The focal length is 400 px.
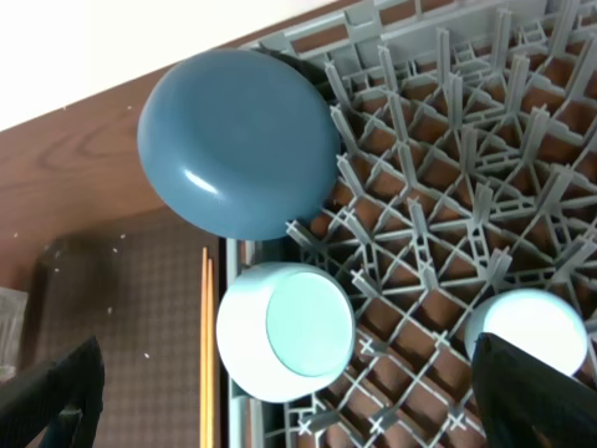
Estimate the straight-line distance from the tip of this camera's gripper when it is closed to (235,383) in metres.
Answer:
0.248

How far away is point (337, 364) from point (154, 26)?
507 mm

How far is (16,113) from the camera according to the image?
69.1cm

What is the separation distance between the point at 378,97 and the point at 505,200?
17.8 centimetres

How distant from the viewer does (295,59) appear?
0.449 meters

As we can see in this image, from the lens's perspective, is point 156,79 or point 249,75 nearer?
point 249,75

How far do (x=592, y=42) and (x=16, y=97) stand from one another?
0.780 metres

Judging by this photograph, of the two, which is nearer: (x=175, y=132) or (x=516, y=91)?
(x=175, y=132)

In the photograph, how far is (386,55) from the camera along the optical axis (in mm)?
386

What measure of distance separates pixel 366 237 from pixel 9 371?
1.579 feet

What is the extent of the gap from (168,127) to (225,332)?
0.568 feet

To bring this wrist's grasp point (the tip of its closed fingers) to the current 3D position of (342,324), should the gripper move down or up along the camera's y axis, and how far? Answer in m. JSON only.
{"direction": "down", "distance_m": 0.048}

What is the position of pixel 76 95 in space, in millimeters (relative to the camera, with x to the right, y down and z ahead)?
(-371, -215, 661)

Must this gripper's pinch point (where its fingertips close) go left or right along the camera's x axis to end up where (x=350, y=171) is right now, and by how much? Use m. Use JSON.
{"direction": "right", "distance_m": 0.049}

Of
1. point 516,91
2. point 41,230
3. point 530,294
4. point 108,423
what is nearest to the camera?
point 108,423

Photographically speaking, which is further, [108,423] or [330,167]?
[330,167]

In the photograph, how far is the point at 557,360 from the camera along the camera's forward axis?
0.246 metres

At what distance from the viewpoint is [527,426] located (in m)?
0.063

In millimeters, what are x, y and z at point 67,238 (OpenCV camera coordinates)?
(-330, 21, 568)

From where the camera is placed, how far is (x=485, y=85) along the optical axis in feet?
1.358

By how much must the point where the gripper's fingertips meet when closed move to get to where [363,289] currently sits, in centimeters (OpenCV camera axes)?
(5.8, 2.1, 25.2)

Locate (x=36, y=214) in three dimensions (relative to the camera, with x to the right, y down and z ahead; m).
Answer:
(-0.407, -0.014, 0.615)

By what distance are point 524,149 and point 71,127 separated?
2.140 ft

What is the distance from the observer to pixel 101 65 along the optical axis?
607 mm

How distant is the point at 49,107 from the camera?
68.4 centimetres

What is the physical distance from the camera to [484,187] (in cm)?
30.5

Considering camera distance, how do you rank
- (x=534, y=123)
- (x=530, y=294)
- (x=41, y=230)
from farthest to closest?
(x=41, y=230) > (x=534, y=123) > (x=530, y=294)
